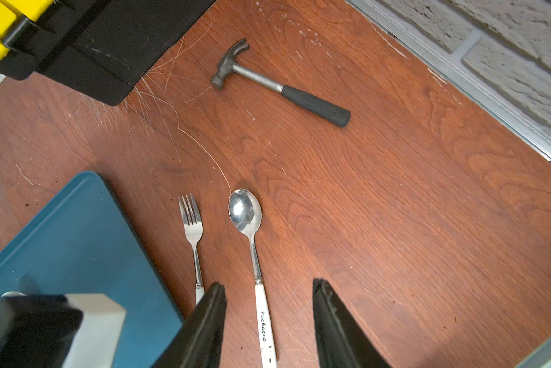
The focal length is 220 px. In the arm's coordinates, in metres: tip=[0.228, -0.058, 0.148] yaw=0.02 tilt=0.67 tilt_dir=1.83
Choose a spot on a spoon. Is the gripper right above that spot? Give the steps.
Spoon: pixel (244, 206)
Where the gripper would land: (298, 249)
Gap right in the image ~ -0.057 m
Gap up in the image ~ 0.041 m
Image right, in the arm's axes = (cos(yaw), sin(yaw)) = (cos(0.02), sin(0.02)) = (1.000, 0.020)
Image up, in the arm's axes = (-sin(yaw), cos(yaw)) = (-0.020, 1.000)
Move = gap right * image right + gap up * image up = -0.057 * (1.000, 0.020) + 0.041 * (-0.020, 1.000) = (-0.058, 0.040) m
New position = tip + move = (0.228, -0.058) + (-0.058, 0.040) = (0.170, -0.018) m
Length of the move = sqrt((-0.058)**2 + 0.040**2) = 0.070 m
Lined up (within 0.02 m)? 0.070 >= 0.02, so no
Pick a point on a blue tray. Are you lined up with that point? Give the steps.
Blue tray: pixel (77, 250)
Where the gripper would land: (298, 249)
Gap right in the image ~ -0.288 m
Gap up in the image ~ -0.012 m
Image right, in the arm's axes = (cos(yaw), sin(yaw)) = (cos(0.02), sin(0.02)) = (1.000, 0.020)
Image up, in the arm's axes = (-sin(yaw), cos(yaw)) = (-0.020, 1.000)
Move = gap right * image right + gap up * image up = -0.288 * (1.000, 0.020) + (-0.012) * (-0.020, 1.000) = (-0.288, -0.018) m
New position = tip + move = (0.228, -0.058) + (-0.288, -0.018) = (-0.060, -0.076) m
Length of the move = sqrt((-0.288)**2 + (-0.018)**2) = 0.289 m
Lined up (within 0.02 m)? 0.289 >= 0.02, so no
